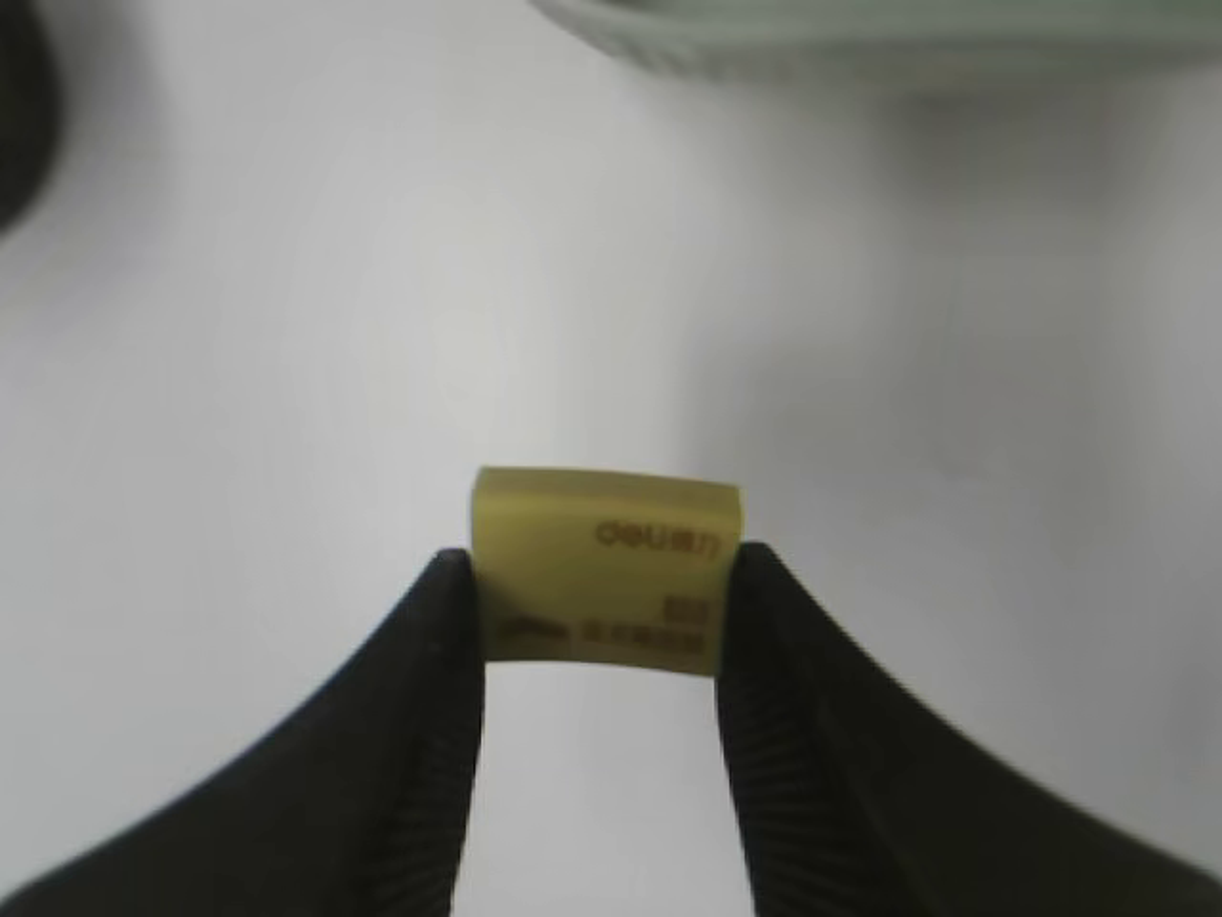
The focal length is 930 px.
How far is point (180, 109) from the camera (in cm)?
19.3
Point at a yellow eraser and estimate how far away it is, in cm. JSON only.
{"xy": [600, 568], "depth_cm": 10.4}
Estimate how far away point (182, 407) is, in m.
0.208
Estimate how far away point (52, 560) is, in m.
0.218
